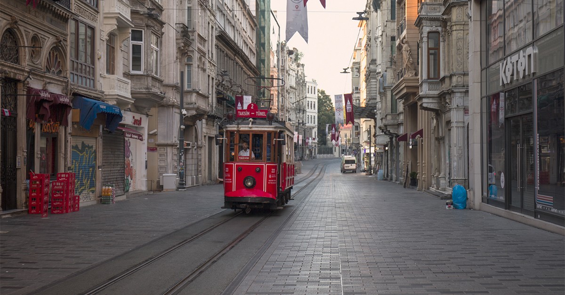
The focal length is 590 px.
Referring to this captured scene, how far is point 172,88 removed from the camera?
35.0 meters

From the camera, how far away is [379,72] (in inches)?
2334

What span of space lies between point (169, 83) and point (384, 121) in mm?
23148

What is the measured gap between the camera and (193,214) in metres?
19.7

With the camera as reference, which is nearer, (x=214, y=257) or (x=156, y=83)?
(x=214, y=257)

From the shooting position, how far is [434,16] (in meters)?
29.8

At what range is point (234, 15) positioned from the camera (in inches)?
2311

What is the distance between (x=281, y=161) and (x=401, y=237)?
6906 mm

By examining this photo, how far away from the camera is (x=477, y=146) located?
20.4 m

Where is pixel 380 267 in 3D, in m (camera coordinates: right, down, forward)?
(1.59, 1.96, 9.59)

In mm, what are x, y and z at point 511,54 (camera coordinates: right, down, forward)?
(6646, -2697, 17156)

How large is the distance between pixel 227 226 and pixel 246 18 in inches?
2149

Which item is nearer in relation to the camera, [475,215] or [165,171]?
[475,215]

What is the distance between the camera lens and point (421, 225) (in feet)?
52.9

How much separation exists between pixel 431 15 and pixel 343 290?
80.1ft

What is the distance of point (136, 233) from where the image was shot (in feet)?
47.0

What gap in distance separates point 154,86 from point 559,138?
2045cm

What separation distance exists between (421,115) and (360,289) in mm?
29264

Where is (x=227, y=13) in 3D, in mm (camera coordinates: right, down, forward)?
(-5013, -12222, 53938)

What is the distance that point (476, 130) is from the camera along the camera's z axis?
67.1 ft

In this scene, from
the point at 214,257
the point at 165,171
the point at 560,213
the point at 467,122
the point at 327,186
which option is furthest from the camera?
the point at 327,186

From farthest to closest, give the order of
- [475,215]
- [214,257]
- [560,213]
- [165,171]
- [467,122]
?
[165,171], [467,122], [475,215], [560,213], [214,257]

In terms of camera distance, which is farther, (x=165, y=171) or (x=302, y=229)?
(x=165, y=171)
